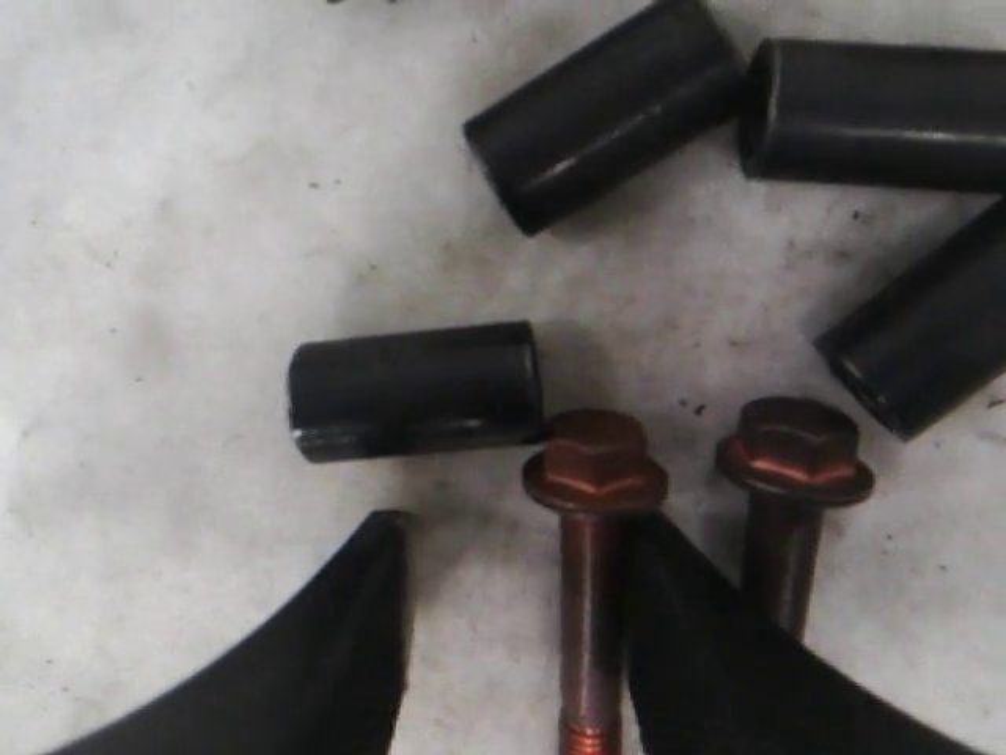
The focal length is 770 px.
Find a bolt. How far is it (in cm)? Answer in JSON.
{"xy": [791, 452], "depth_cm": 10.3}
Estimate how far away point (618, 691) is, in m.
0.12
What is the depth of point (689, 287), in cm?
11.4
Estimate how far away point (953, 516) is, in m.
0.12
